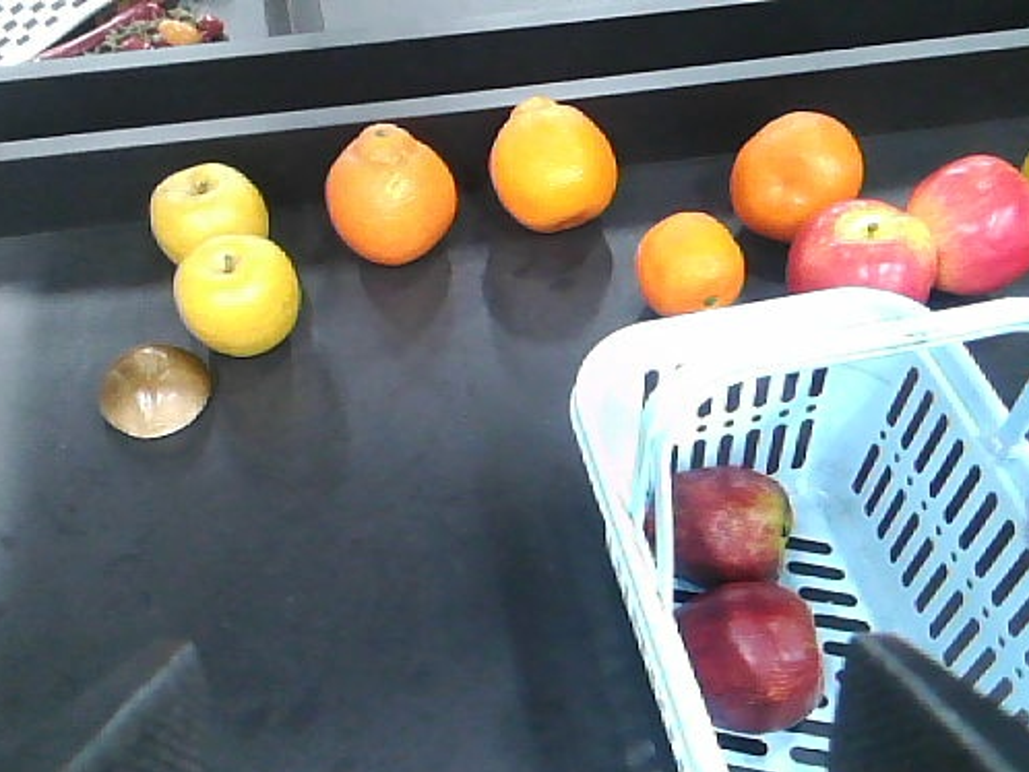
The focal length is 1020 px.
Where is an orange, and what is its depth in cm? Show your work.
Position in the image: (391, 190)
Opposite edges: (343, 150), (435, 242)
Apparent size = sqrt((435 - 343)**2 + (242 - 150)**2) = 130 px
Physical size ~ 9.0 cm
Distance = focal length * physical size / apparent size = 1020 * 9.0 / 130 = 70.6 cm
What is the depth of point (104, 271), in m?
0.772
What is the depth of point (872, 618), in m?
0.580
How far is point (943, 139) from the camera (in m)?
0.852
